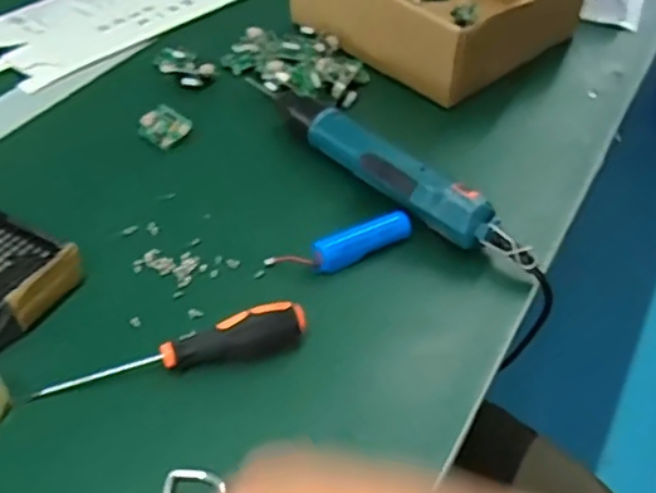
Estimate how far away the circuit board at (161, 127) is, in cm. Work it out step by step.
Edges: (143, 114), (182, 140)
Actual span across the view ≈ 3.5 cm
Span in the image = sqrt((182 - 143)^2 + (140 - 114)^2) = 47 px
Focal length ≈ 710 px
Depth = focal length * actual span / span in the image = 710 * 3.5 / 47 = 52.9 cm
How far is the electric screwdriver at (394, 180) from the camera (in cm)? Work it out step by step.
Edges: (246, 79), (537, 263)
Actual span across the view ≈ 24.0 cm
Span in the image = sqrt((537 - 246)^2 + (263 - 79)^2) = 344 px
Depth = focal length * actual span / span in the image = 710 * 24.0 / 344 = 49.5 cm
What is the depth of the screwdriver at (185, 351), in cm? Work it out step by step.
Edges: (31, 398), (302, 308)
Actual span across the view ≈ 15.7 cm
Span in the image = sqrt((302 - 31)^2 + (398 - 308)^2) = 286 px
Depth = focal length * actual span / span in the image = 710 * 15.7 / 286 = 39.0 cm
